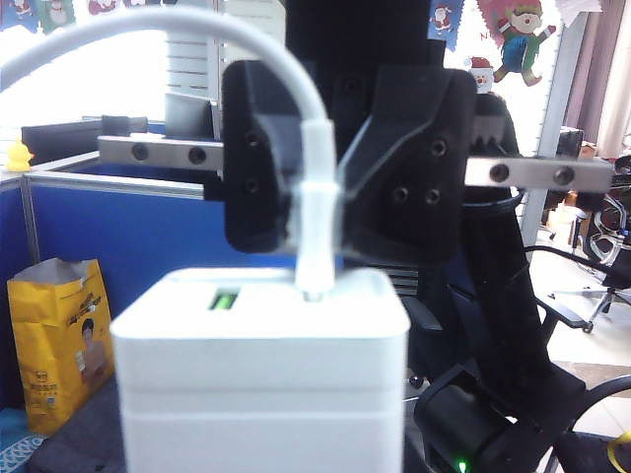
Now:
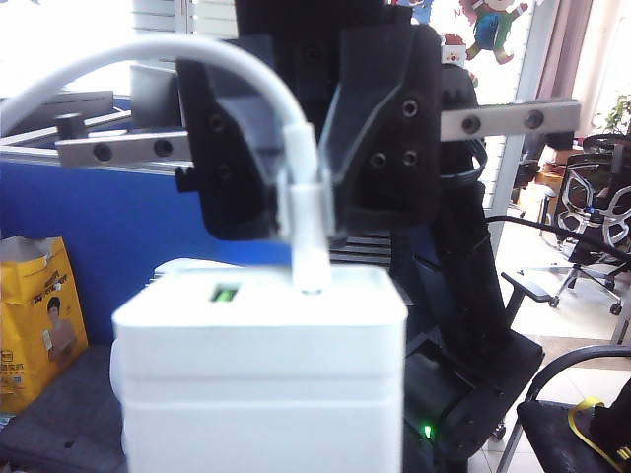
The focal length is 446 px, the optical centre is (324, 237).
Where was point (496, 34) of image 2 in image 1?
[524, 57]
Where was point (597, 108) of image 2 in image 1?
[628, 129]
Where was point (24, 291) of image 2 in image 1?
[60, 312]
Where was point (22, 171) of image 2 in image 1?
[61, 196]
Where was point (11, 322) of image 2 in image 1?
[47, 343]
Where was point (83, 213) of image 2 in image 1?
[118, 236]
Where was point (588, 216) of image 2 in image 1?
[621, 238]
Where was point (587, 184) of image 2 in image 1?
[619, 206]
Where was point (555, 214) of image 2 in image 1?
[587, 236]
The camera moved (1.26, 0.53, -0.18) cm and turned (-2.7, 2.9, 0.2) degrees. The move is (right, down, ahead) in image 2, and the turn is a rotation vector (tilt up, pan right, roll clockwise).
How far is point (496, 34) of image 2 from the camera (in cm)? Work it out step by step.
Same point in image 1: (524, 57)
Lens distortion: small
Corrected for the turn = (524, 57) rotated by (2.7, -2.9, -0.2) degrees = (501, 36)
Disparity in x = 501 − 496 = 5 px, too small to triangulate
Depth ≈ 170.9 cm
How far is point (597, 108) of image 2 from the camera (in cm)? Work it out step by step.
Same point in image 1: (628, 129)
Lens distortion: small
Corrected for the turn = (628, 129) rotated by (2.7, -2.9, -0.2) degrees = (599, 109)
Disparity in x = 599 − 597 = 2 px, too small to triangulate
Depth ≈ 341.1 cm
